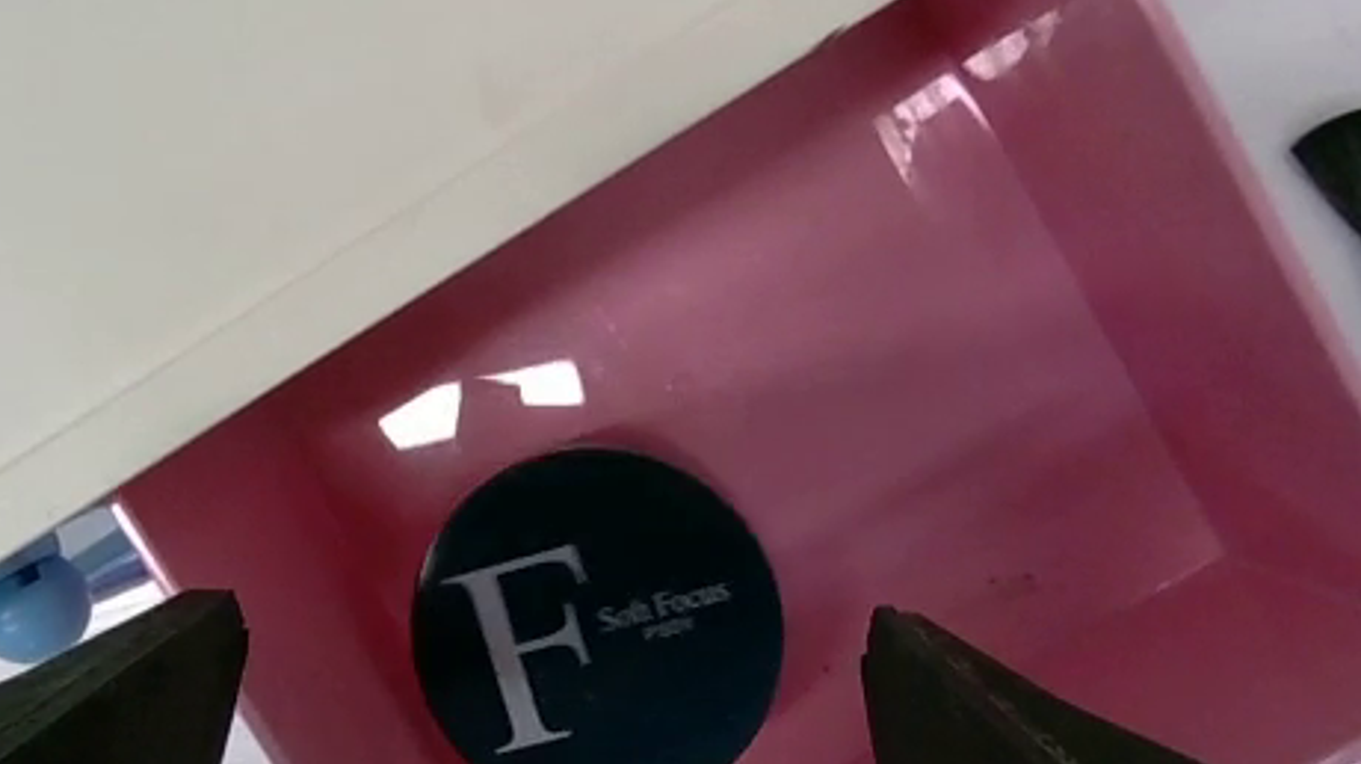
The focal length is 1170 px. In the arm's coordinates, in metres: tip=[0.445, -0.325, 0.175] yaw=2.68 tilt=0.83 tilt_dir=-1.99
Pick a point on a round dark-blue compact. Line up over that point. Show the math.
Round dark-blue compact: at (599, 632)
Spot straight below the gripper: (578, 569)
Error right in the picture ≈ 0.004 m
Error up in the picture ≈ -0.013 m
Picture right, in the arm's axes = (cos(yaw), sin(yaw)) = (cos(2.68), sin(2.68)) = (-0.895, 0.445)
Picture up, in the arm's axes = (-sin(yaw), cos(yaw)) = (-0.445, -0.895)
Move = error right · picture right + error up · picture up = 0.004 · (-0.895, 0.445) + (-0.013) · (-0.445, -0.895) = (0.002, 0.013) m
Goal = tip + move = (0.445, -0.325) + (0.002, 0.013) = (0.447, -0.312) m
Distance to move = √(0.002² + 0.013²) = 0.013 m
Lined up before moving (within 0.02 m)? 0.013 < 0.02, so yes
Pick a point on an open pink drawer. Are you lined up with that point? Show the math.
Open pink drawer: at (1066, 368)
Spot straight below the gripper: (578, 569)
Error right in the picture ≈ 0.091 m
Error up in the picture ≈ 0.037 m
Picture right, in the arm's axes = (cos(yaw), sin(yaw)) = (cos(2.68), sin(2.68)) = (-0.895, 0.445)
Picture up, in the arm's axes = (-sin(yaw), cos(yaw)) = (-0.445, -0.895)
Move = error right · picture right + error up · picture up = 0.091 · (-0.895, 0.445) + 0.037 · (-0.445, -0.895) = (-0.098, 0.007) m
Goal = tip + move = (0.445, -0.325) + (-0.098, 0.007) = (0.347, -0.318) m
Distance to move = √((-0.098)² + 0.007²) = 0.098 m
Lined up (within 0.02 m)? 0.098 ≥ 0.02, so no
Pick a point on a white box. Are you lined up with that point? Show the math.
White box: at (238, 131)
Spot straight below the gripper: (578, 569)
Error right in the picture ≈ -0.040 m
Error up in the picture ≈ 0.062 m
Picture right, in the arm's axes = (cos(yaw), sin(yaw)) = (cos(2.68), sin(2.68)) = (-0.895, 0.445)
Picture up, in the arm's axes = (-sin(yaw), cos(yaw)) = (-0.445, -0.895)
Move = error right · picture right + error up · picture up = -0.040 · (-0.895, 0.445) + 0.062 · (-0.445, -0.895) = (0.008, -0.073) m
Goal = tip + move = (0.445, -0.325) + (0.008, -0.073) = (0.453, -0.398) m
Distance to move = √(0.008² + (-0.073)²) = 0.073 m
Lined up (within 0.02 m)? 0.073 ≥ 0.02, so no
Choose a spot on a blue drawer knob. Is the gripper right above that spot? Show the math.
Blue drawer knob: at (22, 614)
Spot straight below the gripper: (578, 569)
Error right in the picture ≈ -0.092 m
Error up in the picture ≈ -0.007 m
Picture right, in the arm's axes = (cos(yaw), sin(yaw)) = (cos(2.68), sin(2.68)) = (-0.895, 0.445)
Picture up, in the arm's axes = (-sin(yaw), cos(yaw)) = (-0.445, -0.895)
Move = error right · picture right + error up · picture up = -0.092 · (-0.895, 0.445) + (-0.007) · (-0.445, -0.895) = (0.085, -0.035) m
Goal = tip + move = (0.445, -0.325) + (0.085, -0.035) = (0.530, -0.360) m
Distance to move = √(0.085² + (-0.035)²) = 0.092 m
Lined up (within 0.02 m)? 0.092 ≥ 0.02, so no
